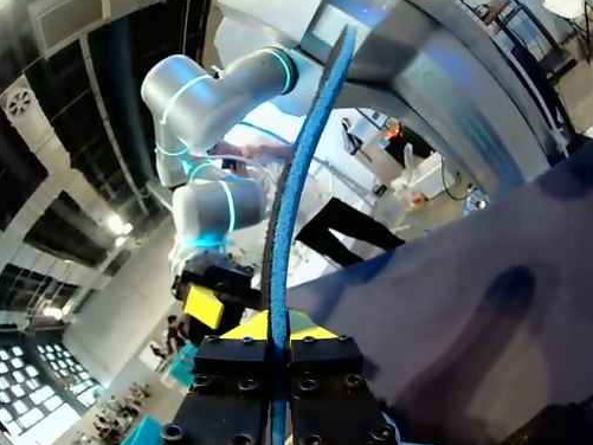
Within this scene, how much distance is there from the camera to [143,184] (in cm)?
550.0

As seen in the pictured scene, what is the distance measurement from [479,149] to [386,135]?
80.57 inches

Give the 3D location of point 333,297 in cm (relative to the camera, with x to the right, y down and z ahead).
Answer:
(8.1, 16.4, 52.7)

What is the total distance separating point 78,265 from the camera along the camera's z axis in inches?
179.74

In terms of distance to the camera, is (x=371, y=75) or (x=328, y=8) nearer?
(x=328, y=8)

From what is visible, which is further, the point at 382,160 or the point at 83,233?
the point at 83,233

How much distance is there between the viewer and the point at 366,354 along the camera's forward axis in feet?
0.957

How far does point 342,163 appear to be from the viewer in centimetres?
333.0

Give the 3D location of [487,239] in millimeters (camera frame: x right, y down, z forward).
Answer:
(228, 22, 235)

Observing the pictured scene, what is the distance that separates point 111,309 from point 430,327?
7.370m

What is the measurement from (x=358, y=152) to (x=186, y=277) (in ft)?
9.576

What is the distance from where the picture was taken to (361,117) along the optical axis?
8.408 feet

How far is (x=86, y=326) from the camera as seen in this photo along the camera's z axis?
4698 mm

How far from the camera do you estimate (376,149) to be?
2622 millimetres

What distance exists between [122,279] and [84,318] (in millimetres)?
1844

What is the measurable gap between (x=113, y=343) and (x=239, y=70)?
290.99 inches

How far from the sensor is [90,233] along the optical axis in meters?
4.743

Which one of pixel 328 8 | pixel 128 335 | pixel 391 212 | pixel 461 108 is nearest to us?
pixel 328 8

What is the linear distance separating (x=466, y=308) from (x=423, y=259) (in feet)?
0.458

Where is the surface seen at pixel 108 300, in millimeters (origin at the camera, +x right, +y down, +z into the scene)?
(-5038, 2159, 5136)

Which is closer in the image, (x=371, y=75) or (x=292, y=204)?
(x=292, y=204)

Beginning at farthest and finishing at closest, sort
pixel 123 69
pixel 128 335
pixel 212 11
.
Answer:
pixel 128 335, pixel 212 11, pixel 123 69

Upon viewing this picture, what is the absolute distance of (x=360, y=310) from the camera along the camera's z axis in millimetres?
393
